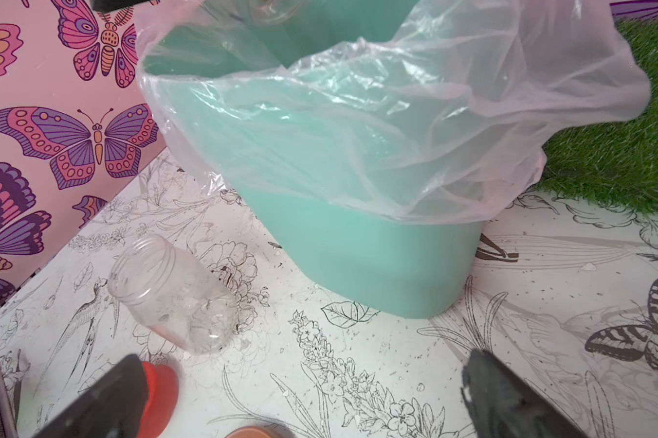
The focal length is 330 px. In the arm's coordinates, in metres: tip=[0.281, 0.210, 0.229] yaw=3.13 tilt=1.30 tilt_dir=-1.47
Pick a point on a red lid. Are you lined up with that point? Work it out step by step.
Red lid: at (162, 376)
Spot straight below the gripper: below the image
Offset right in the image ≈ -0.236 m
Offset up in the image ≈ 0.086 m
Image right, in the arm's axes = (cos(yaw), sin(yaw)) = (cos(3.13), sin(3.13)) = (-1.000, 0.012)
Image up, in the arm's axes = (-sin(yaw), cos(yaw)) = (-0.012, -1.000)
Move = offset right * image right + offset up * image up = -0.236 * (-1.000, 0.012) + 0.086 * (-0.012, -1.000) = (0.235, -0.089) m
Goal = tip + move = (0.281, 0.210) + (0.235, -0.089) = (0.516, 0.121) m
Length of the move = sqrt(0.235^2 + (-0.089)^2) = 0.251 m
Lined up (within 0.02 m)? 0.251 >= 0.02, so no
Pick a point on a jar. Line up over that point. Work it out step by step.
Jar: at (168, 289)
Spot straight below the gripper: below the image
Offset right in the image ≈ -0.171 m
Offset up in the image ≈ 0.118 m
Image right, in the arm's axes = (cos(yaw), sin(yaw)) = (cos(3.13), sin(3.13)) = (-1.000, 0.012)
Image up, in the arm's axes = (-sin(yaw), cos(yaw)) = (-0.012, -1.000)
Move = offset right * image right + offset up * image up = -0.171 * (-1.000, 0.012) + 0.118 * (-0.012, -1.000) = (0.170, -0.120) m
Goal = tip + move = (0.281, 0.210) + (0.170, -0.120) = (0.451, 0.090) m
Length of the move = sqrt(0.170^2 + (-0.120)^2) = 0.208 m
Already lined up (within 0.02 m)? 0.208 >= 0.02, so no
